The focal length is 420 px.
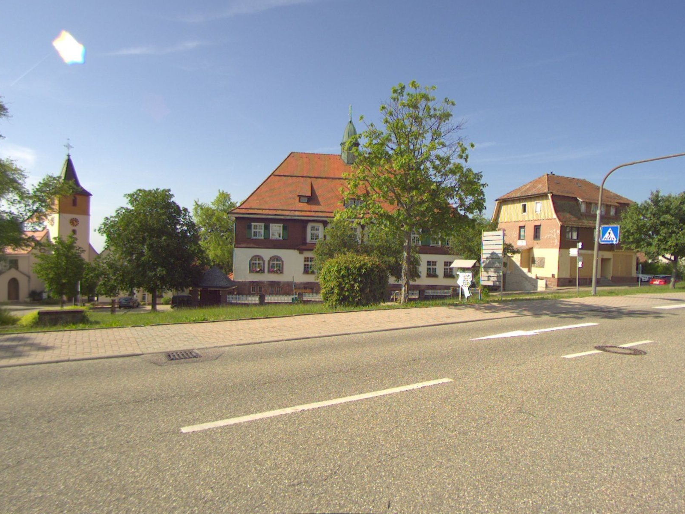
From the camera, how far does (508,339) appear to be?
26.7 ft

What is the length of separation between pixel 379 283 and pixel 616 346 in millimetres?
9277

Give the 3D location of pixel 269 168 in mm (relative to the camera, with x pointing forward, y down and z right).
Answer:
(52123, -10439, -8996)

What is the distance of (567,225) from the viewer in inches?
2020

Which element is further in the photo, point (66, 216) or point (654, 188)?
point (66, 216)

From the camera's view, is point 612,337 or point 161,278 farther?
point 161,278

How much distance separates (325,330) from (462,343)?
8.82 ft

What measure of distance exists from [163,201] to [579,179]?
174ft

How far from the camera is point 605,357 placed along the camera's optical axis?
672 centimetres

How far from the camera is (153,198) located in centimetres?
3755

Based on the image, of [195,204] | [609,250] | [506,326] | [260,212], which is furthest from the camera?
[195,204]

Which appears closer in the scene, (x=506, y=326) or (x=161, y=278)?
(x=506, y=326)

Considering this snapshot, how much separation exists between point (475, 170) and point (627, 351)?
7.33m

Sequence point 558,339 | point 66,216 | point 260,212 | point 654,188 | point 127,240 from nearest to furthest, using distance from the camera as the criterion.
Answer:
point 558,339, point 654,188, point 127,240, point 260,212, point 66,216

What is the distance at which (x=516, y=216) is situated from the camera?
2202 inches

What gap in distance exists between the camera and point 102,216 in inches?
1499

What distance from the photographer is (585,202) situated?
5275 centimetres

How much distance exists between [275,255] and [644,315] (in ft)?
130

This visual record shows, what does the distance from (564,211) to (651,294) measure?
33.4 m

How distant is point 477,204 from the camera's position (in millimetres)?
13698

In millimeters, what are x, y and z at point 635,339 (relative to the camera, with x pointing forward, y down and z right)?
(8307, 1560, 5728)

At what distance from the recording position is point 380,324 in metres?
9.42

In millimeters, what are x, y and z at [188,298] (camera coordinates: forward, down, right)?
(48683, 4677, -17952)
